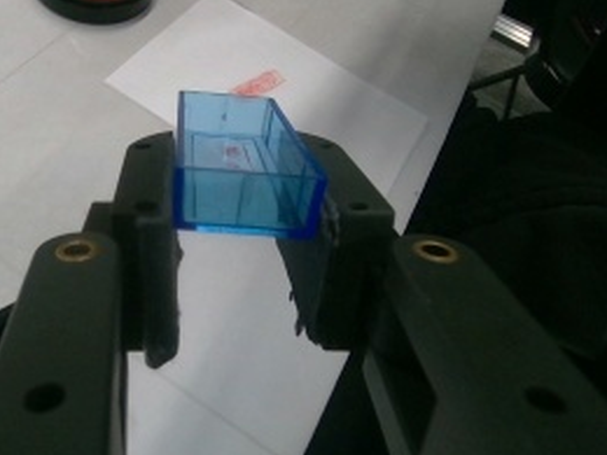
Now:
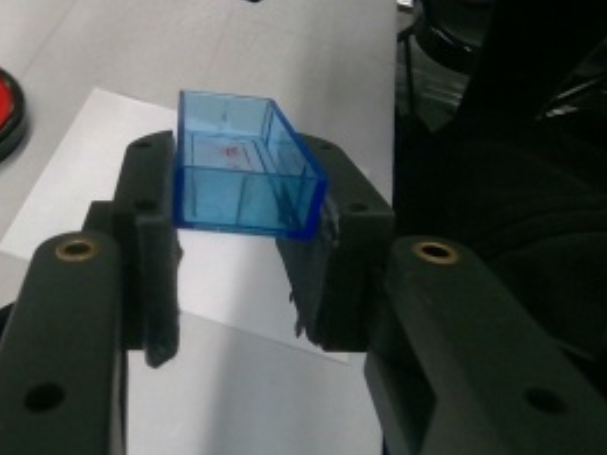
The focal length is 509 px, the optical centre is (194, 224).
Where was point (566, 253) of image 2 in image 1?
[581, 221]
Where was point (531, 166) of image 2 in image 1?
[581, 162]
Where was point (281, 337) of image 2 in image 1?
hidden
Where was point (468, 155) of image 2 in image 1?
[526, 143]
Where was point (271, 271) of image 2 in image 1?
hidden
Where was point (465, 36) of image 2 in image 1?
[569, 72]
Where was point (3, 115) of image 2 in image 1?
out of view
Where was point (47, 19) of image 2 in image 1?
out of view
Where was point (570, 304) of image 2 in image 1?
[570, 263]
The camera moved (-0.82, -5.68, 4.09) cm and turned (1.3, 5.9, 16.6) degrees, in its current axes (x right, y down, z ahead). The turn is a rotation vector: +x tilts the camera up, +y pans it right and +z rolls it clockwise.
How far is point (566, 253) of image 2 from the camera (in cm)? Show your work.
Match in image 1: (581, 221)
Lens distortion: small
With the camera's turn undone = (581, 221) rotated by (-1.3, -5.9, -16.6) degrees = (490, 137)
Disparity in y = 137 − 253 = -116 px
Pixels from centre = 137 − 224 = -87 px
Depth = (focal length × move down − pixels from centre × move ahead) / disparity = (509 × (-5.68) − (-87) × 4.09) / (-116) = (-2891.12 − (-355.83)) / (-116) = -2535.29 / (-116) = 21.9 cm
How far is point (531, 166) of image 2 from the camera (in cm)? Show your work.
Match in image 1: (581, 162)
Lens distortion: small
With the camera's turn undone = (581, 162) rotated by (-1.3, -5.9, -16.6) degrees = (474, 84)
Disparity in y = 84 − 166 = -82 px
Pixels from centre = 84 − 224 = -140 px
Depth = (focal length × move down − pixels from centre × move ahead) / disparity = (509 × (-5.68) − (-140) × 4.09) / (-82) = (-2891.12 − (-572.6)) / (-82) = -2318.52 / (-82) = 28.3 cm
